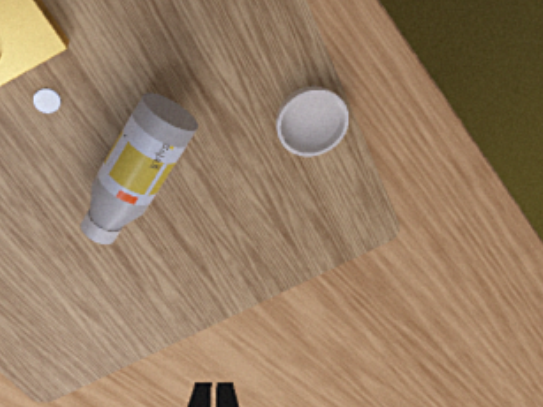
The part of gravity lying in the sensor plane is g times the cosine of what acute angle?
Approximately 54°
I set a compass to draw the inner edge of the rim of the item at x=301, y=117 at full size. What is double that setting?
Approximately 53 mm
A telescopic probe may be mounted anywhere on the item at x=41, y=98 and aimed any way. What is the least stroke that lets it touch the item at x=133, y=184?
Approximately 48 mm
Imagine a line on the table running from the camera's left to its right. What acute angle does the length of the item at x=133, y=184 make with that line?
Approximately 56°
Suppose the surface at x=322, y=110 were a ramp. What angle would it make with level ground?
Approximately 0°
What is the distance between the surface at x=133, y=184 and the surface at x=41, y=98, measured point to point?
Approximately 92 mm
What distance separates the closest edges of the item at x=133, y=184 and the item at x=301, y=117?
Approximately 64 mm
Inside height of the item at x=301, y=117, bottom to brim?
Approximately 9 mm
